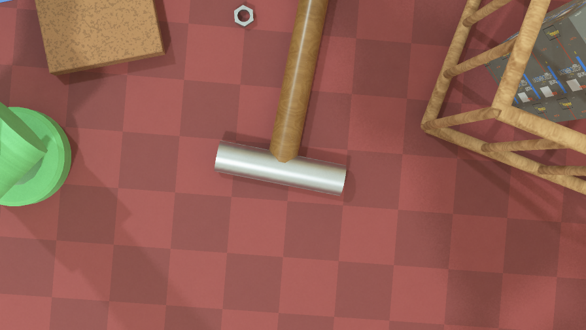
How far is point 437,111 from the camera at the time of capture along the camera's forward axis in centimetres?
72.2

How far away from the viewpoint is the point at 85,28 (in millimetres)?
694

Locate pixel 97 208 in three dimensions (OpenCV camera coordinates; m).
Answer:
(-0.169, 0.038, 0.718)

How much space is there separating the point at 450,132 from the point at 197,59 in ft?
0.751

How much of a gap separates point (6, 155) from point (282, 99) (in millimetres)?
235

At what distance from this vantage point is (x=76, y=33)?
693mm

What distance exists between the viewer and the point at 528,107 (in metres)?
0.699

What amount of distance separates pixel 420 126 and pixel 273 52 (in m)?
0.145

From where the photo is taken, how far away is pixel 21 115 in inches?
26.75

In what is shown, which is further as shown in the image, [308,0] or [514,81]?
[308,0]

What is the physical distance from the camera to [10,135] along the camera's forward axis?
22.53 inches

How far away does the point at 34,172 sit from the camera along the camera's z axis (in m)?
0.673

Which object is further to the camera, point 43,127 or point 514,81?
point 43,127

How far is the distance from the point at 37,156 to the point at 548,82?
0.382m

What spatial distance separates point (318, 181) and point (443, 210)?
0.119 metres

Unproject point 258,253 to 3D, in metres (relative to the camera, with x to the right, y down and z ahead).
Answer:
(-0.030, 0.077, 0.725)

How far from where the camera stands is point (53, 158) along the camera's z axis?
26.81 inches

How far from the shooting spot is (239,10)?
71.6 cm

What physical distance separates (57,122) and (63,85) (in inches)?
1.26

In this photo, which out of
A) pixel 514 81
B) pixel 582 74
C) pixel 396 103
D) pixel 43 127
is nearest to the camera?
pixel 514 81

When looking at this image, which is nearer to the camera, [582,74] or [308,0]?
[582,74]

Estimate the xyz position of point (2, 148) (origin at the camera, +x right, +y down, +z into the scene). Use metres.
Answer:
(-0.201, -0.012, 0.573)

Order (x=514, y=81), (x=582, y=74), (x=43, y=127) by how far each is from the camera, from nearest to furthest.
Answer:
1. (x=514, y=81)
2. (x=582, y=74)
3. (x=43, y=127)
